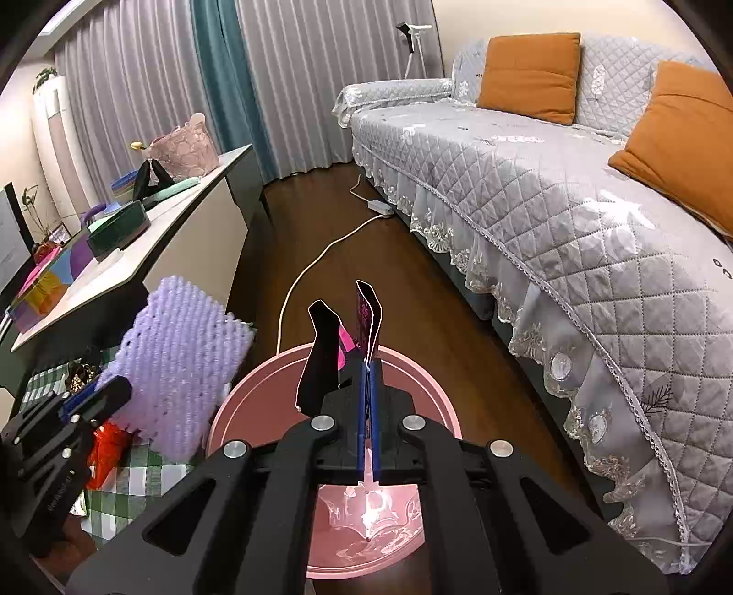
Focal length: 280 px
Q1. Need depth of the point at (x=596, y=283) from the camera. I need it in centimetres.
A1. The depth is 23 cm.

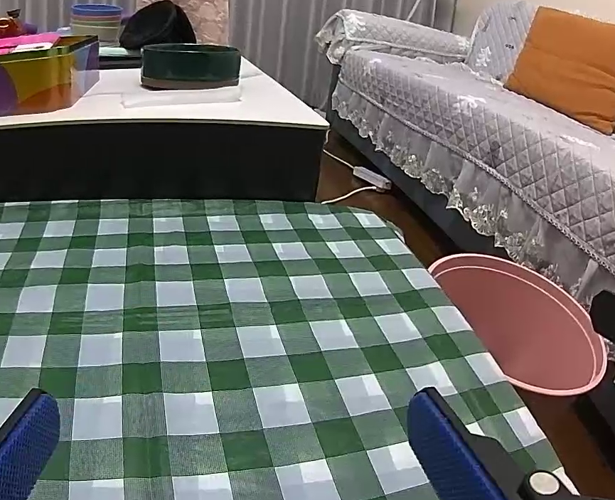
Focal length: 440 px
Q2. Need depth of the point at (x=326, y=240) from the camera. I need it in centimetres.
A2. The depth is 47 cm.

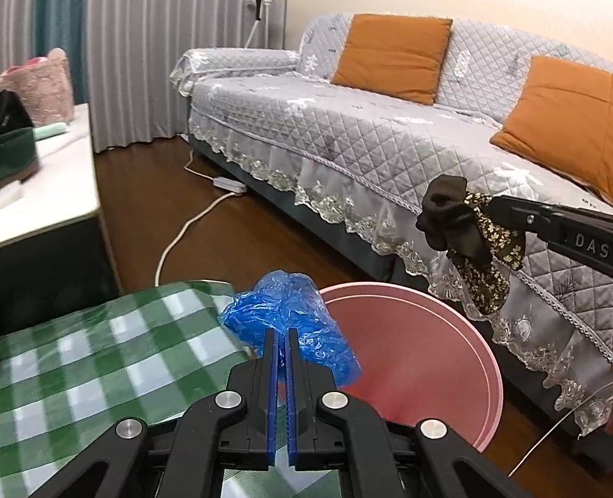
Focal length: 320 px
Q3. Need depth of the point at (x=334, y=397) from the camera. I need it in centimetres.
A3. The depth is 8 cm.

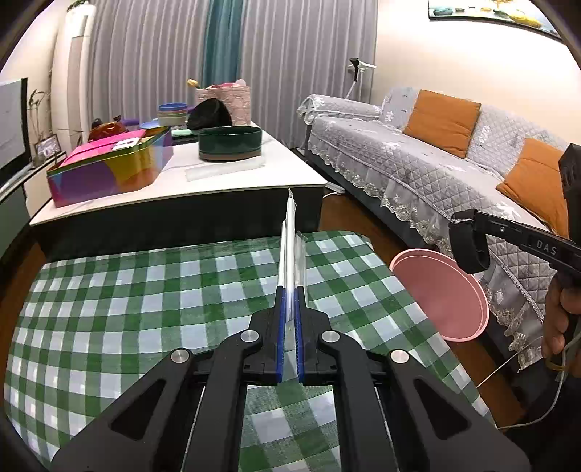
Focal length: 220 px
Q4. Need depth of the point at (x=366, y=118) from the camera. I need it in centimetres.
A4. The depth is 167 cm.

